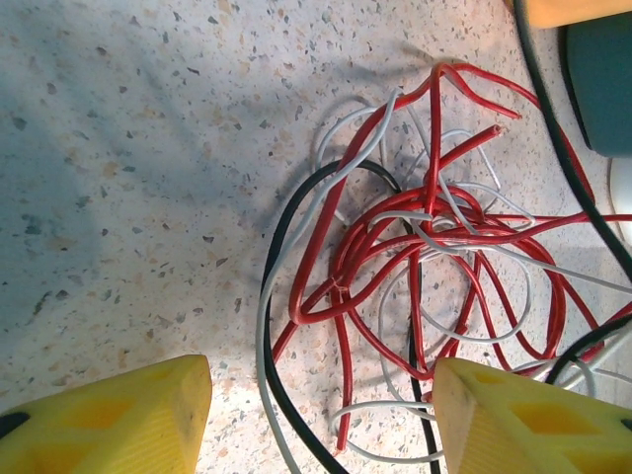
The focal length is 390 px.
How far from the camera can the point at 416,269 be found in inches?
5.95

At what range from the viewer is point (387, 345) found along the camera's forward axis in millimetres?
159

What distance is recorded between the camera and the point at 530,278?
23.4cm

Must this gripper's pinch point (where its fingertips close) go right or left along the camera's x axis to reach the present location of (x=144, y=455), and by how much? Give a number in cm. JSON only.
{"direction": "left", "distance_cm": 2.9}

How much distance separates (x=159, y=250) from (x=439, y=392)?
7.6cm

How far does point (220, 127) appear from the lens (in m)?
0.10

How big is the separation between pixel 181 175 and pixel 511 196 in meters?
0.19

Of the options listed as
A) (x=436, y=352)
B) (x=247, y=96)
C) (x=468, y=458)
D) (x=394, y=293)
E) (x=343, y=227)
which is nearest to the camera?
(x=468, y=458)

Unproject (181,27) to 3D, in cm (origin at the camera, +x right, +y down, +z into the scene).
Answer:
(-3.4, -5.2, 9.5)

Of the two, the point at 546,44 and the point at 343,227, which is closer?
the point at 343,227

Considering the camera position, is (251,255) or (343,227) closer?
(251,255)

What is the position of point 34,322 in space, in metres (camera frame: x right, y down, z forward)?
(-0.060, 0.018, 0.081)

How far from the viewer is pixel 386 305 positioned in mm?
157

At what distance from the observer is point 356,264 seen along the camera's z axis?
0.418 ft

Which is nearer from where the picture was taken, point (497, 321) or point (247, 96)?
point (247, 96)

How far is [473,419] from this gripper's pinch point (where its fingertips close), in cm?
3.6

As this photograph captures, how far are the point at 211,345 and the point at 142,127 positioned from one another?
60 mm

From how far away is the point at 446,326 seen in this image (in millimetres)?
189

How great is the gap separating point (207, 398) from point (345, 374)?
0.06m

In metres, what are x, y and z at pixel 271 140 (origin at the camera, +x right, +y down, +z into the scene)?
(-0.013, -0.029, 0.115)

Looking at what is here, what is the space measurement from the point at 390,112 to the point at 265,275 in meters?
0.06

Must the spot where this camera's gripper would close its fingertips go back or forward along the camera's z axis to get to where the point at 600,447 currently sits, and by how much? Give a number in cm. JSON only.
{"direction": "back", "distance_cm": 3.7}

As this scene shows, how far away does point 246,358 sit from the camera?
0.380 ft

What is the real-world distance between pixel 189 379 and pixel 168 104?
2.58 inches

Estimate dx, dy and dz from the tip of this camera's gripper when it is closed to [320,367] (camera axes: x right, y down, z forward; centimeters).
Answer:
(0.0, 1.2, 4.3)

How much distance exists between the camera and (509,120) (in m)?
0.21

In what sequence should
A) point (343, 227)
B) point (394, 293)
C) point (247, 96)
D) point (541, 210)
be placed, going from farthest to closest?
point (541, 210)
point (394, 293)
point (343, 227)
point (247, 96)
